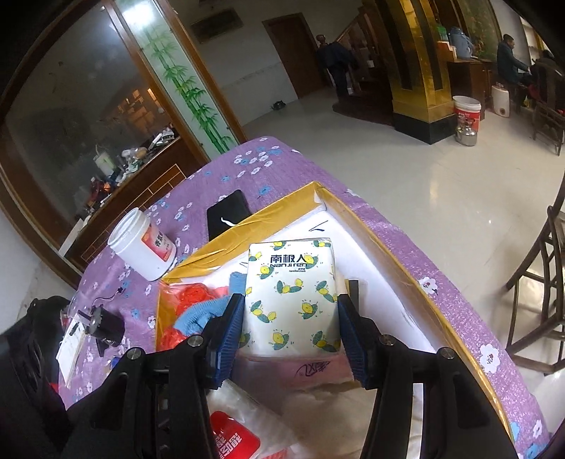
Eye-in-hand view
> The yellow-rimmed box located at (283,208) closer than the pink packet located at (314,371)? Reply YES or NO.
NO.
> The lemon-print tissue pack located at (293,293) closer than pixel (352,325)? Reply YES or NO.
NO.
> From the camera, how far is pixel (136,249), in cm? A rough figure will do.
That's 28 centimetres.
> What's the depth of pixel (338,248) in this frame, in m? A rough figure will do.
The camera is 0.21 metres from pixel (338,248).
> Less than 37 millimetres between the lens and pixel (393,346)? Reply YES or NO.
NO.
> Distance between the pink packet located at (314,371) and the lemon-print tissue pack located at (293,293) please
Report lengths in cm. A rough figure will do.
Looks like 5 centimetres.
